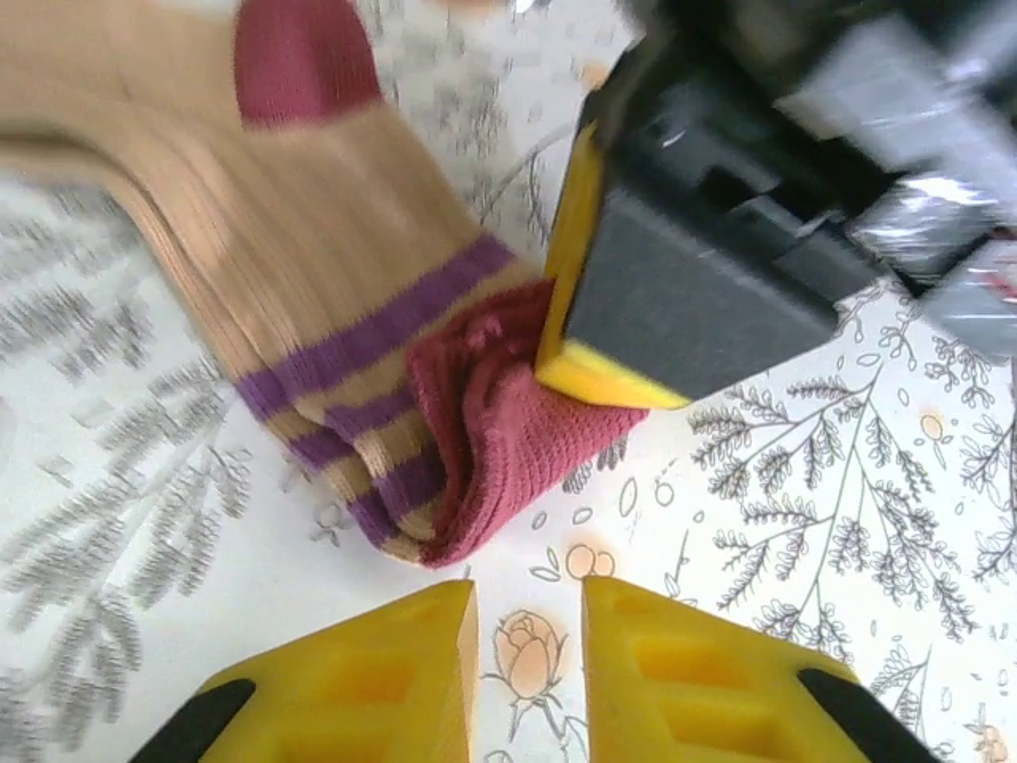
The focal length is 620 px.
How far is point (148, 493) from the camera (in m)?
0.138
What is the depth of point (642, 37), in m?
0.115
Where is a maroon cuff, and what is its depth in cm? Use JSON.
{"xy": [504, 422], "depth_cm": 13.4}
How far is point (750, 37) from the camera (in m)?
0.087
